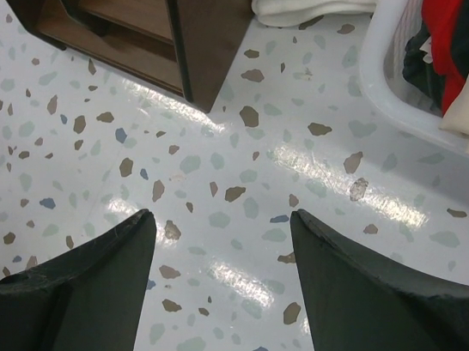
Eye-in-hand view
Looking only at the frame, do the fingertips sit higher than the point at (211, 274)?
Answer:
Yes
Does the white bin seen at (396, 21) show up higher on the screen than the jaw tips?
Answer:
Yes
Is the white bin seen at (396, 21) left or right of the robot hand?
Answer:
Right
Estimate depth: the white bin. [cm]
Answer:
18 cm
